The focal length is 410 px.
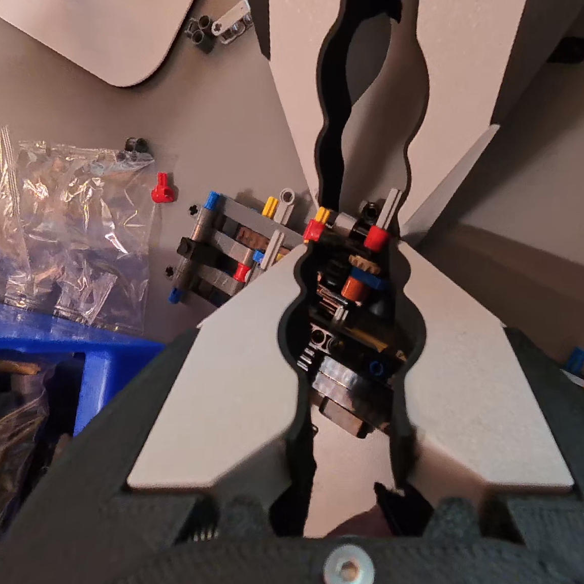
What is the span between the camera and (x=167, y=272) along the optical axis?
8.60 inches

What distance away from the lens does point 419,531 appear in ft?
0.400

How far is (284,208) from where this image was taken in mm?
180

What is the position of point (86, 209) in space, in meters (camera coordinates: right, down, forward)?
(-0.108, -0.045, 0.242)

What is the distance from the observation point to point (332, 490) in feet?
0.580

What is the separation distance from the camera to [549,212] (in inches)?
5.54

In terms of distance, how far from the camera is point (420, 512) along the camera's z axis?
4.96 inches

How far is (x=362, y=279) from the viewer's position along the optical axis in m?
0.145

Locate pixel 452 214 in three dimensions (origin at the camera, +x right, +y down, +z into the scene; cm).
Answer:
(6.6, -3.2, 15.8)

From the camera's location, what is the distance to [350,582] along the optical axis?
5.2cm

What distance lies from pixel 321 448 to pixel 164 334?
0.329 feet

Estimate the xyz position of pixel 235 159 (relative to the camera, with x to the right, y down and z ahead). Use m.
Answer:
(-0.026, -0.066, 0.209)

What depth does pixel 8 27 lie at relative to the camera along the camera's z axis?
0.968ft

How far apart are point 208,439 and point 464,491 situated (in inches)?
1.67
